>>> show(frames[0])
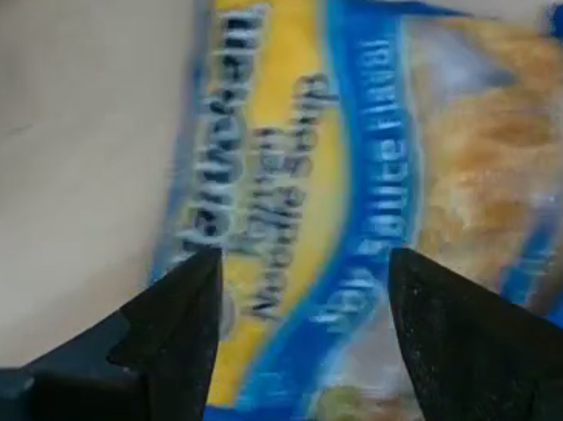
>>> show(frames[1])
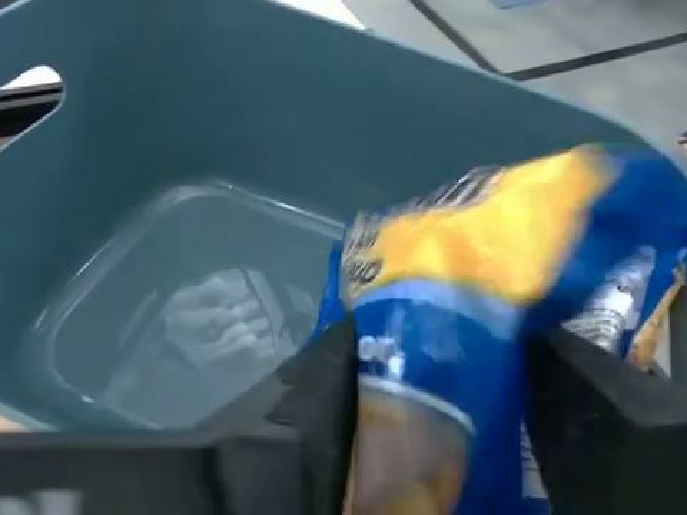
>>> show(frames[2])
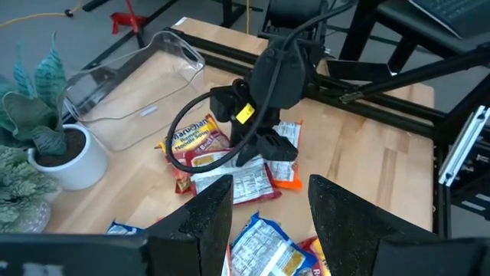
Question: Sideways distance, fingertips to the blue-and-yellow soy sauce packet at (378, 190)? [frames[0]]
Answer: It's 2.3 cm right.

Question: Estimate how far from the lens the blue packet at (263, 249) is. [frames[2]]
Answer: It's about 36.6 cm away.

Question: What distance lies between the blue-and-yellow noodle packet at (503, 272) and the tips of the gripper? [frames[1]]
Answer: Close to 3.1 cm.

